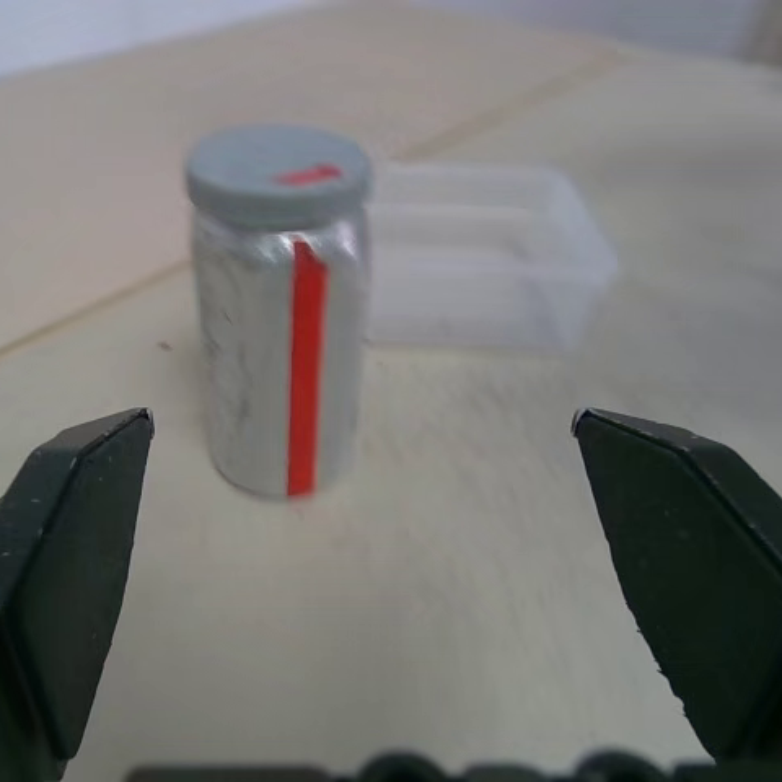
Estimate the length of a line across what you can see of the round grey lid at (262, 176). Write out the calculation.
Actual size ≈ 4.5 cm
Endpoints: (186, 176), (370, 176)
Apparent size = 370 - 186 = 184 px
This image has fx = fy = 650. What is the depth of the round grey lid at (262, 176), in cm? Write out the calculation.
Distance from the camera = focal length · actual size / apparent size = 650 · 4.5 / 184 = 15.9 cm
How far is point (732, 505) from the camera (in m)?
0.070
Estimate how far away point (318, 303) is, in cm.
16.4
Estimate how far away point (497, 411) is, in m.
0.248
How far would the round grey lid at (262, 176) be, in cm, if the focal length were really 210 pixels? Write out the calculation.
Distance from the camera = focal length · actual size / apparent size = 210 · 4.5 / 184 = 5.1 cm
